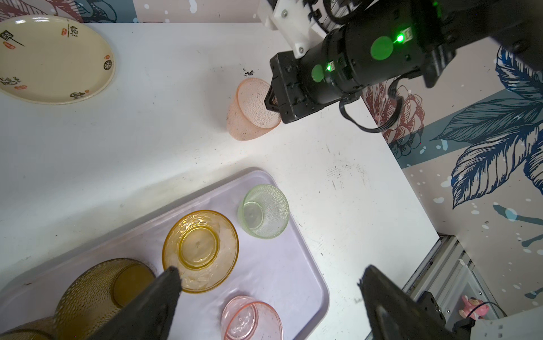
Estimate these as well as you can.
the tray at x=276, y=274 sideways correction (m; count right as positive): 0.011
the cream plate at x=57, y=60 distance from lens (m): 0.301
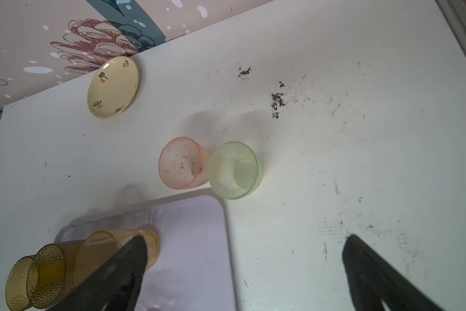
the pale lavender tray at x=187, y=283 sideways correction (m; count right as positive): -0.095
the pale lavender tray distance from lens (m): 0.327
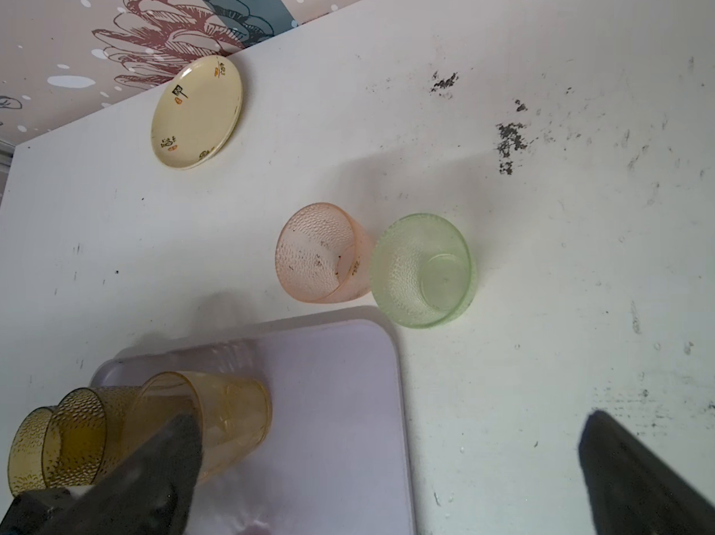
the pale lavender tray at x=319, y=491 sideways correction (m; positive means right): -0.062
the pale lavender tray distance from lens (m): 0.324
